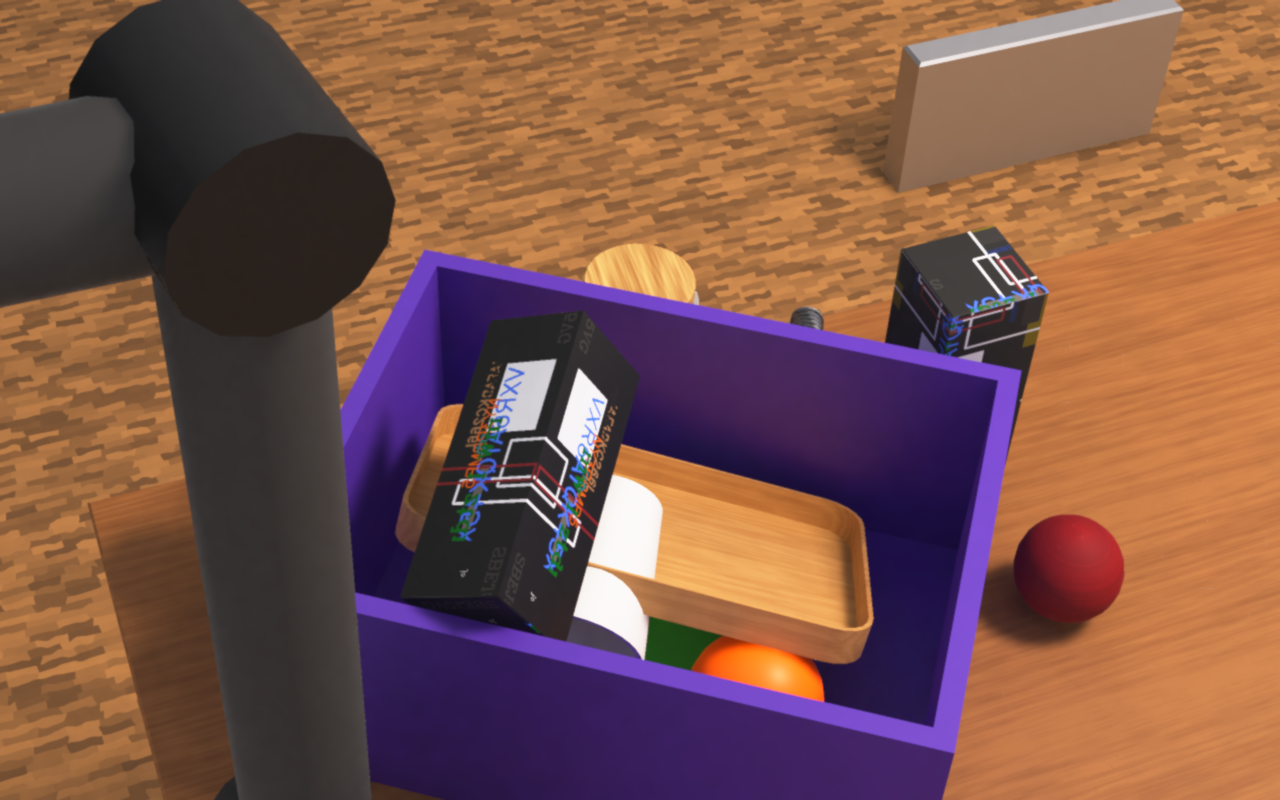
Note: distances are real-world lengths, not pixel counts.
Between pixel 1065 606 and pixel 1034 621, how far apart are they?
0.149 feet

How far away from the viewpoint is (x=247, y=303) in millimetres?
679

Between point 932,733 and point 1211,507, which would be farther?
point 1211,507

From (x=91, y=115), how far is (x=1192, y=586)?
0.894 m

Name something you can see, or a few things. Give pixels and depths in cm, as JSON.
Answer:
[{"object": "box", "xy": [525, 476], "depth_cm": 107.4}]

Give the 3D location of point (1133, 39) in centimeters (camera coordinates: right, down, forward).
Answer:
(66.2, -48.4, 256.5)

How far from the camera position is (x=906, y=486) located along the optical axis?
129.7 cm

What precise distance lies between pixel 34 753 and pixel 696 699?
44.12 inches

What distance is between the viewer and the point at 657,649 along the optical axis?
1254 mm

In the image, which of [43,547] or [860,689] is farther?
[43,547]

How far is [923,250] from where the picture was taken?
1.272 meters

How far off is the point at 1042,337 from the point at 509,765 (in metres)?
0.590

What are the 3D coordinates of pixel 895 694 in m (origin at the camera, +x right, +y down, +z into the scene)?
(0.166, 0.191, 1.240)

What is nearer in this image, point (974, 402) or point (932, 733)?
point (932, 733)

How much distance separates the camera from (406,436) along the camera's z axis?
1280mm

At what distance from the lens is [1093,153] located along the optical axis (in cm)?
268.1

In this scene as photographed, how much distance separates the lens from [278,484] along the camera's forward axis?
77.1 cm

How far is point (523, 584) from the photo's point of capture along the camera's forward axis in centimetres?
105.6
